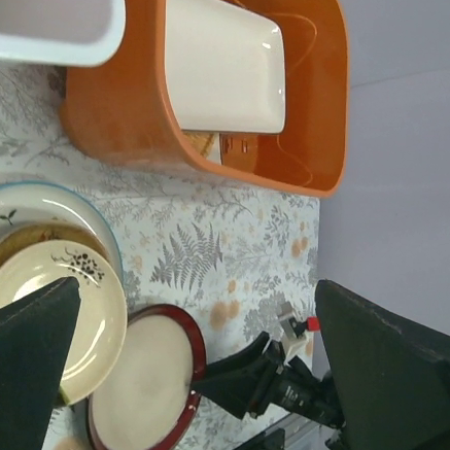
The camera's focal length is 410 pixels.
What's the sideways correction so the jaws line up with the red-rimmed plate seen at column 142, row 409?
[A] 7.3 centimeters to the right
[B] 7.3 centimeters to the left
B
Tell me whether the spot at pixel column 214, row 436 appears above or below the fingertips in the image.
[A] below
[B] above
A
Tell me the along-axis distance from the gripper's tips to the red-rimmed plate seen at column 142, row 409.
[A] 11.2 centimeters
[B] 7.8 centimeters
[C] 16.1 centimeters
B
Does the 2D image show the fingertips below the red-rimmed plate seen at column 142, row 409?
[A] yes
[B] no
B
